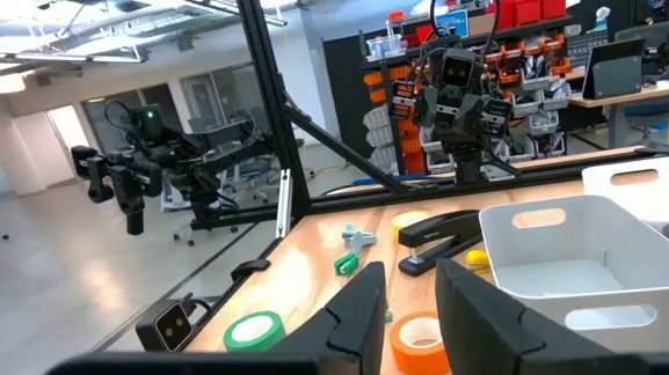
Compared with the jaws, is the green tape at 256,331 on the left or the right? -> left
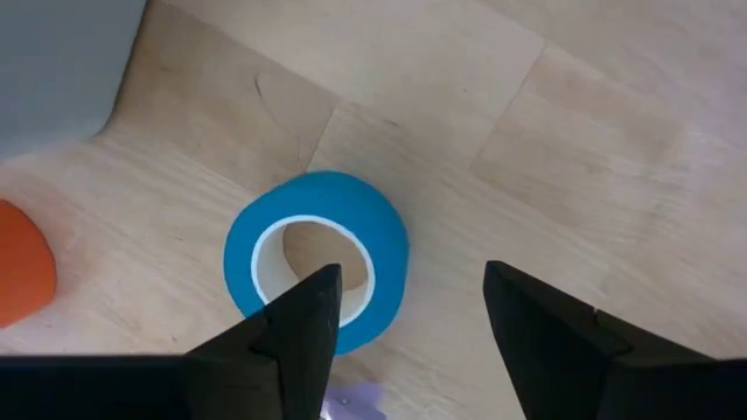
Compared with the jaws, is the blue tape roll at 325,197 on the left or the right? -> left
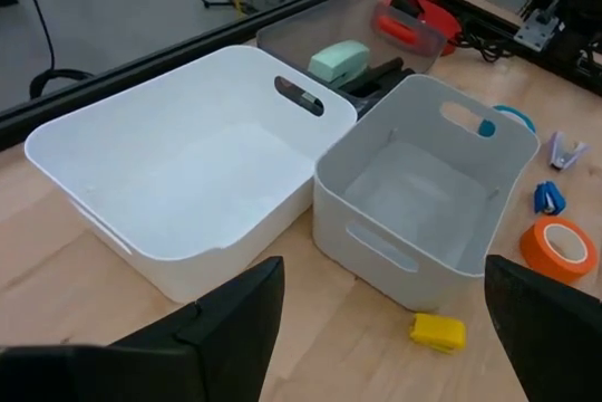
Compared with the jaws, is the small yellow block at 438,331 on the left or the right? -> right
